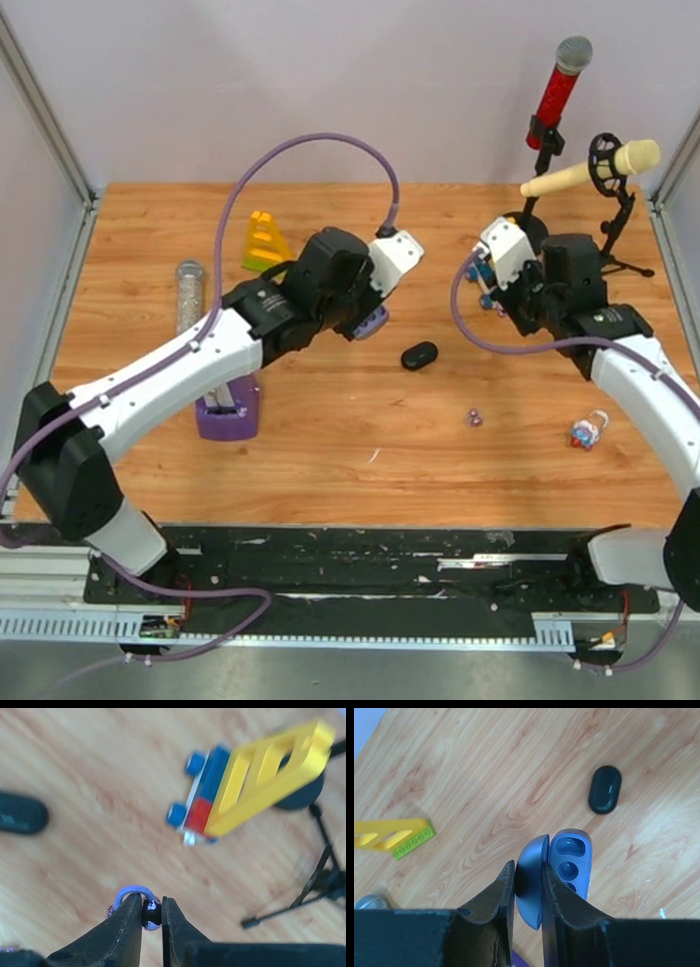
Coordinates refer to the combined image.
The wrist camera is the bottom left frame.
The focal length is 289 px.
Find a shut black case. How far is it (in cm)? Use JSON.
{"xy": [10, 813], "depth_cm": 25.9}
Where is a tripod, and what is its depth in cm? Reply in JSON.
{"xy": [324, 882], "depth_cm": 33.9}
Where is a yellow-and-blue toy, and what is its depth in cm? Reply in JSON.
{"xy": [247, 785], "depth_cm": 24.3}
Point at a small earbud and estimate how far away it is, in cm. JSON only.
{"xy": [151, 913], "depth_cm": 13.8}
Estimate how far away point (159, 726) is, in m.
0.332
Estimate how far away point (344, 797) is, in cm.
42.1
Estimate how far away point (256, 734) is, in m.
0.374
